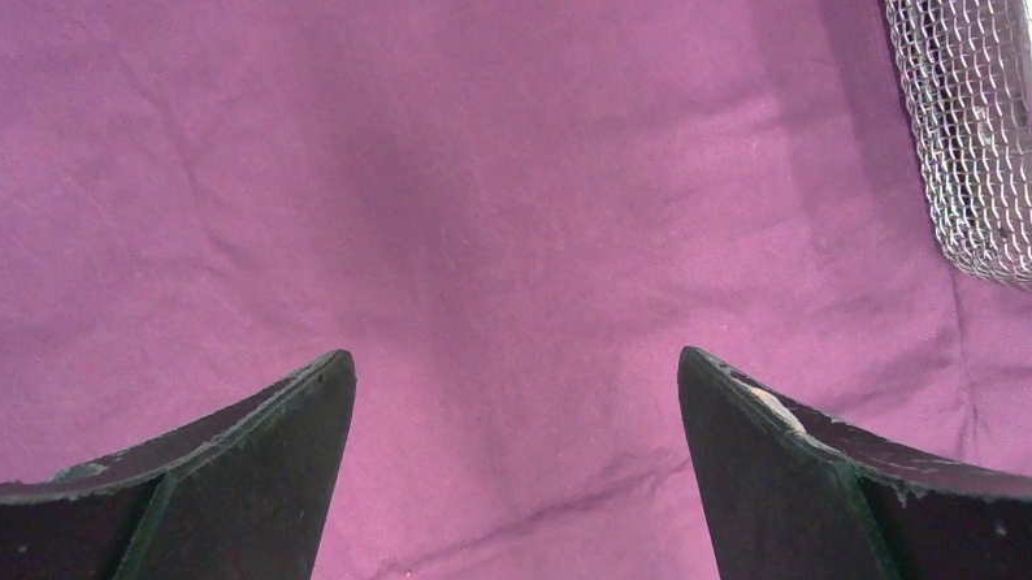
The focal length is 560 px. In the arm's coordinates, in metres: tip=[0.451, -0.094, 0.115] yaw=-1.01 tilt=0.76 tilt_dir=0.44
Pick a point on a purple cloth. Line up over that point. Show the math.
Purple cloth: at (502, 182)
Where the gripper would land: (491, 305)
Error right in the picture: about 0.005 m
Error up in the picture: about 0.053 m
Picture right, in the arm's axes = (cos(yaw), sin(yaw)) = (cos(-1.01), sin(-1.01)) = (0.532, -0.847)
Picture up, in the arm's axes = (-sin(yaw), cos(yaw)) = (0.847, 0.532)
Move = error right * picture right + error up * picture up = 0.005 * (0.532, -0.847) + 0.053 * (0.847, 0.532) = (0.048, 0.024) m
Goal = tip + move = (0.451, -0.094) + (0.048, 0.024) = (0.499, -0.070) m
Distance to move = sqrt(0.048^2 + 0.024^2) = 0.054 m
Lined up before moving (within 0.02 m)? 0.054 >= 0.02, so no
